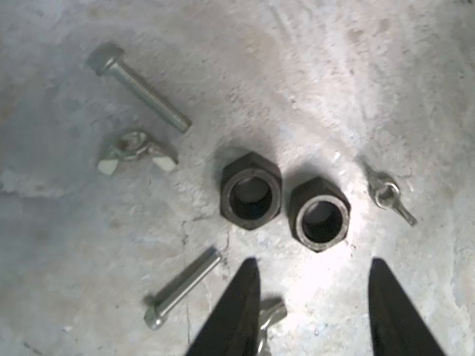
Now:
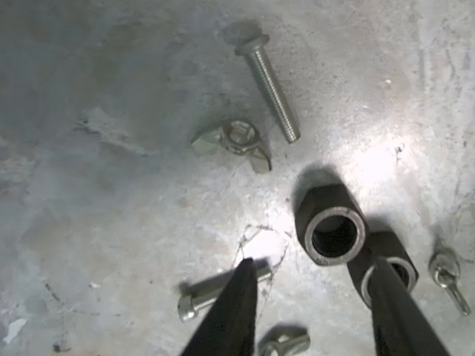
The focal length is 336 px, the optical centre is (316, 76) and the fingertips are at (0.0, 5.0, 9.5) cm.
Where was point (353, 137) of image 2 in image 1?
[244, 107]
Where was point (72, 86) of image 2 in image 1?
out of view
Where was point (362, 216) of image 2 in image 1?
[273, 171]
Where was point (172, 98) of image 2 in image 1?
[68, 137]
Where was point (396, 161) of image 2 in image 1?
[295, 112]
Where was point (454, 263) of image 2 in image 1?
[391, 183]
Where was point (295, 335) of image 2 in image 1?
[269, 306]
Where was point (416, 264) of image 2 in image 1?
[352, 197]
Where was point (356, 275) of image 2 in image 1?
[293, 227]
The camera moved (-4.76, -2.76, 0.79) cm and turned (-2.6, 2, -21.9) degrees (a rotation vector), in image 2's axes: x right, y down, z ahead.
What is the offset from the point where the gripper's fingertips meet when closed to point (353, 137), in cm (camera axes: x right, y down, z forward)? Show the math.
Match in image 1: (244, 107)
Lens distortion: small
Without the rotation = (244, 107) rotated by (2.6, -2, 21.9) degrees = (228, 61)
Shift in x = 228 − 353 = -125 px
Pixels from centre = 228 − 316 = -88 px
Depth = (focal length × move right − pixels from centre × move ahead) / shift = (336 × (-4.76) − (-88) × 0.79) / (-125) = (-1599.36 − (-69.52)) / (-125) = -1529.84 / (-125) = 12.2 cm
Right of the camera = (x − centre x) × depth / focal length = (353 − 316) × 12.2 / 336 = 1.3 cm
Down from the camera = (y − centre y) × depth / focal length = (137 − 76) × 12.2 / 336 = 2.2 cm
Offset = (right, down, depth) − fingertips = (1.3, 2.2, 12.2) − (0.0, 5.0, 9.5) = (1.3, -2.8, 2.7) cm
Between the fingers? no
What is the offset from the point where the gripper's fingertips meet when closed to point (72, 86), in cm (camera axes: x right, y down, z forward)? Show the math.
Match in image 1: out of view, so can't triangulate
Depth by eye ≈ 10.7 cm
Right of the camera = (x − centre x) × depth / focal length = (72 − 316) × 10.7 / 336 = -7.8 cm
Down from the camera = (y − centre y) × depth / focal length = (86 − 76) × 10.7 / 336 = 0.3 cm
Offset = (right, down, depth) − fingertips = (-7.8, 0.3, 10.7) − (0.0, 5.0, 9.5) = (-7.8, -4.7, 1.2) cm
Between the fingers? no
